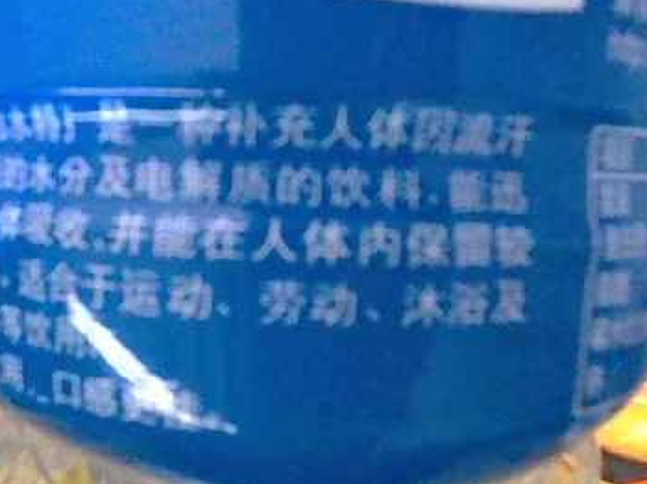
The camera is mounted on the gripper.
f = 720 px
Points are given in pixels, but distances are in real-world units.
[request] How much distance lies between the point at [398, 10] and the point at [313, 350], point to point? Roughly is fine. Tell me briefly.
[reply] That's roughly 1 inch.
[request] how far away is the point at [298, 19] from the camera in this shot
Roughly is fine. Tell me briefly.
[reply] The camera is 2 inches from the point at [298, 19].
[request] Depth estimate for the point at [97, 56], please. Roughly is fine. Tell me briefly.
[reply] It's 2 inches away.
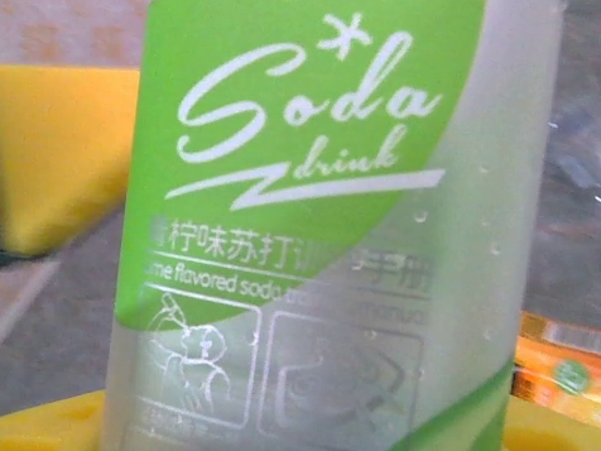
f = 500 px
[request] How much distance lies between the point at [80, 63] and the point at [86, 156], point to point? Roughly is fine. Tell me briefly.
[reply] That's roughly 24 inches.
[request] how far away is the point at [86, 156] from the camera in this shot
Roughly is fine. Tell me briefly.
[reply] The camera is 5 inches from the point at [86, 156].
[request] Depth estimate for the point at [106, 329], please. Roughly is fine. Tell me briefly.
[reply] It's 20 inches away.
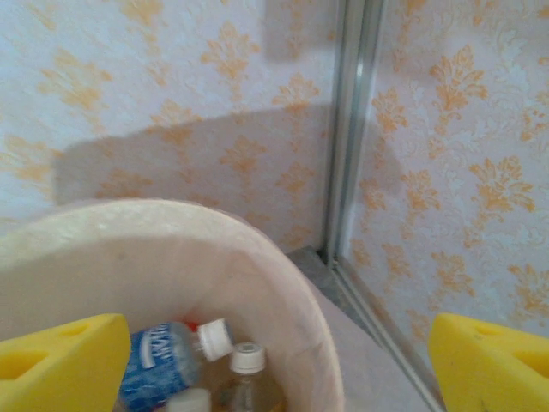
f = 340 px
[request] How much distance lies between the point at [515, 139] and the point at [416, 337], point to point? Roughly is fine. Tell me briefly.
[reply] That's roughly 12 inches.
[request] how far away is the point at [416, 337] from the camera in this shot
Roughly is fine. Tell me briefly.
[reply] The camera is 18 inches from the point at [416, 337].
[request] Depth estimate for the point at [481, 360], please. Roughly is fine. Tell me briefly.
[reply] It's 3 inches away.
